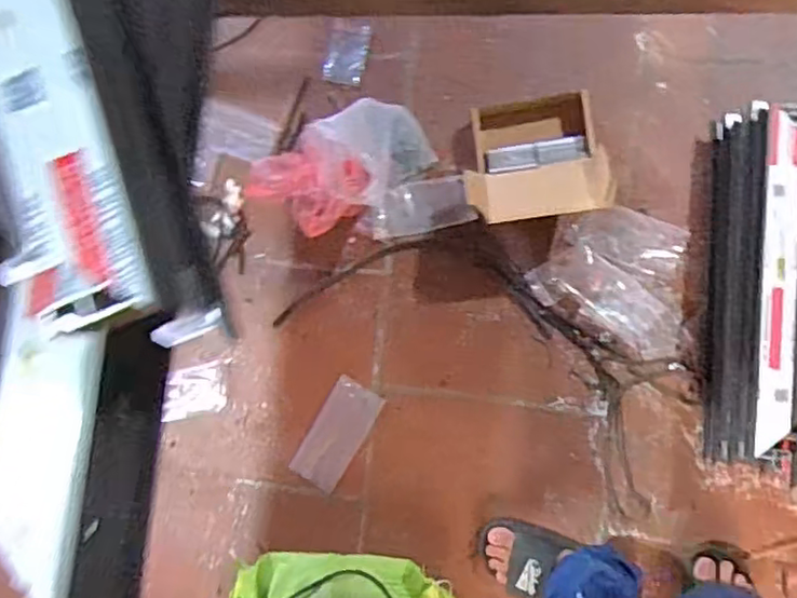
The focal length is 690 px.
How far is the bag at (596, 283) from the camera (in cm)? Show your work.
Endpoints: (525, 277), (684, 277)
Real size ≈ 27.3 cm
Apparent size = 684 - 525 = 159 px
Distance from the camera = focal length × real size / apparent size = 690 × 27.3 / 159 = 118.5 cm
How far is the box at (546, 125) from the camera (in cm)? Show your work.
Endpoints: (463, 179), (608, 155)
Real size ≈ 24.9 cm
Apparent size = √((608 - 463)² + (179 - 155)²) = 147 px
Distance from the camera = focal length × real size / apparent size = 690 × 24.9 / 147 = 116.9 cm
